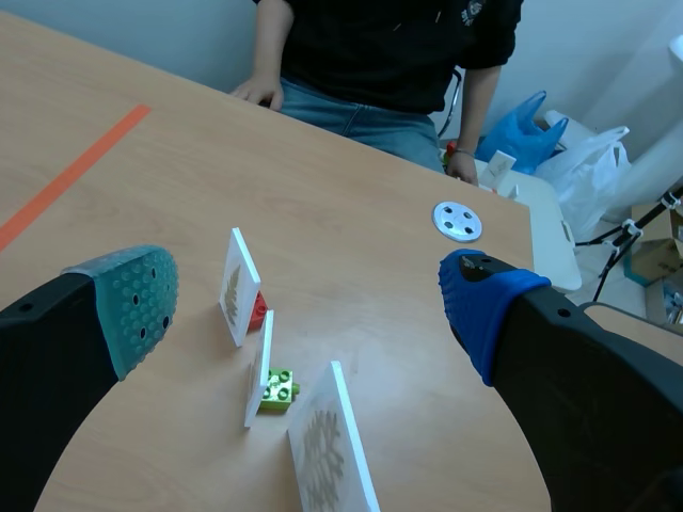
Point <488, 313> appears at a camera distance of 0.105 m.
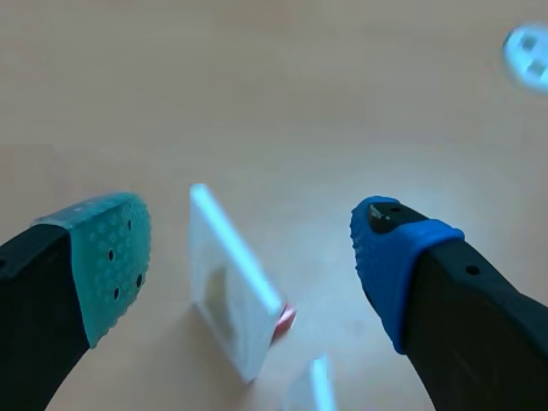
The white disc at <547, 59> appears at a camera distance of 0.405 m.
